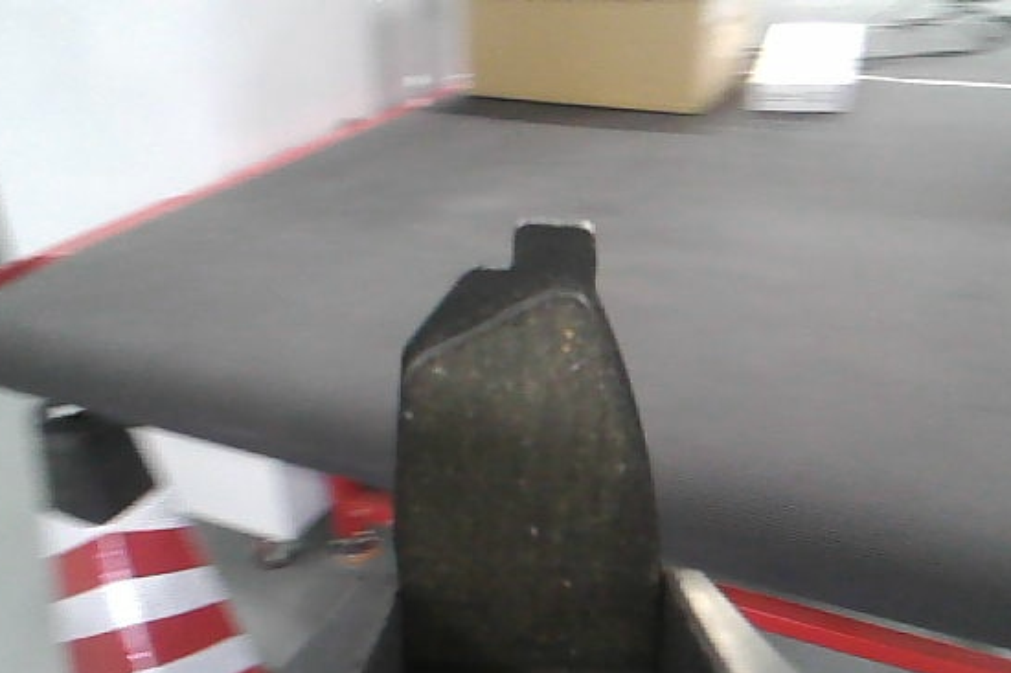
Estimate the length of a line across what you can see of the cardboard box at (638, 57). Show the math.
Actual span ~ 49.5 cm
Opposite edges: (469, 57), (749, 57)
Apparent span = 749 - 469 = 280 px
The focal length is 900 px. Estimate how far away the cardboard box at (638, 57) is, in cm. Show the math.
Distance = focal length * actual span / apparent span = 900 * 49.5 / 280 = 159.1 cm
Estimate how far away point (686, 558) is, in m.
0.647
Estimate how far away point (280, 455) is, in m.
0.783
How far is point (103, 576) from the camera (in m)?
1.145
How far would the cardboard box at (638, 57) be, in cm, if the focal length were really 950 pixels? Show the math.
Distance = focal length * actual span / apparent span = 950 * 49.5 / 280 = 167.9 cm
